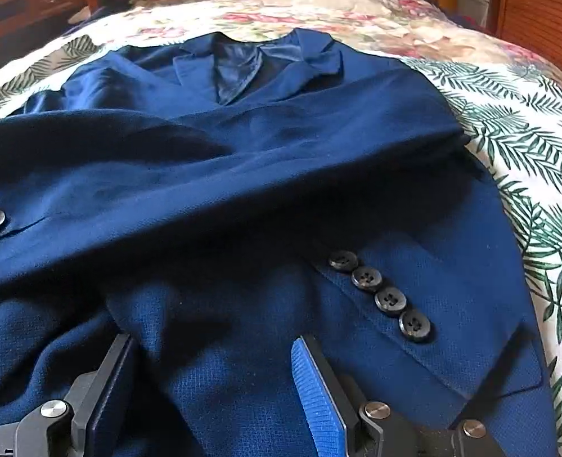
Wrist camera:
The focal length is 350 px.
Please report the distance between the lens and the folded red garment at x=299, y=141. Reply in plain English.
I'd need a view that shows the folded red garment, and this one doesn't.
